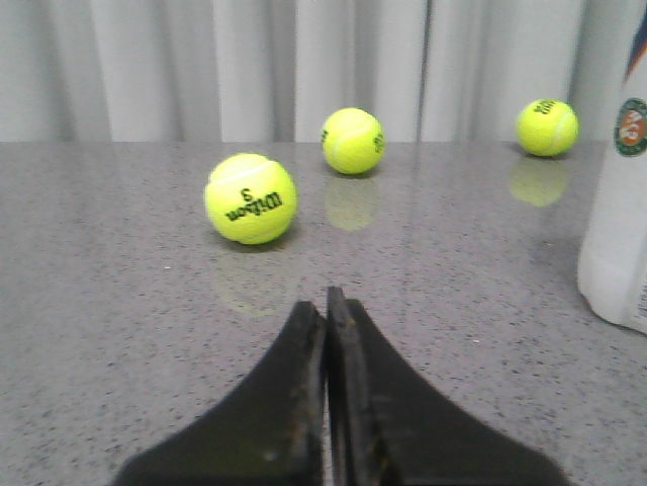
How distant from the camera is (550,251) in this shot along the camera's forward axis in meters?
0.387

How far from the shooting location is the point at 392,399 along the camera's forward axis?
7.5 cm

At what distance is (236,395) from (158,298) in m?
0.277

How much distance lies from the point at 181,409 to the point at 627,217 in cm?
25.3

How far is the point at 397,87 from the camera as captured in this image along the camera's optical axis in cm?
64.1

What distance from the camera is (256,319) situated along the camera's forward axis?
0.313 m

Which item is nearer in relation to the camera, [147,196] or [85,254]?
[85,254]

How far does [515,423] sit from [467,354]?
0.163ft

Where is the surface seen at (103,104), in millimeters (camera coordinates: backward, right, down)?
(-656, -290, -152)

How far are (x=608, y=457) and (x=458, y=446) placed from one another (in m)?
0.200

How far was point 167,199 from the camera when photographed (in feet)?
1.622

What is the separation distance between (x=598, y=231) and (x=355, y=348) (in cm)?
24.9

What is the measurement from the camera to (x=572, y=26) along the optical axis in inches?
24.48

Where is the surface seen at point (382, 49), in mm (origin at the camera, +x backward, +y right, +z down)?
(-625, 73, -215)

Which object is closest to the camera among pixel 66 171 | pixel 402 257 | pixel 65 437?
pixel 65 437

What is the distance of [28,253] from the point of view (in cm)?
39.6

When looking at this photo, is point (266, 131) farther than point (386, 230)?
Yes

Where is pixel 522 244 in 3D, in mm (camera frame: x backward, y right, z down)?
(-399, 158, 19)

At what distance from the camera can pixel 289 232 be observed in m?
0.425

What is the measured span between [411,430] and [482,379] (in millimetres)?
214

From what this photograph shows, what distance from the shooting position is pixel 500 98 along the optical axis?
675 mm

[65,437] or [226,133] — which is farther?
[226,133]

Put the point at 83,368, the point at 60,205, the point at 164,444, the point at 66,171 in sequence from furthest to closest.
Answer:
the point at 66,171 → the point at 60,205 → the point at 83,368 → the point at 164,444
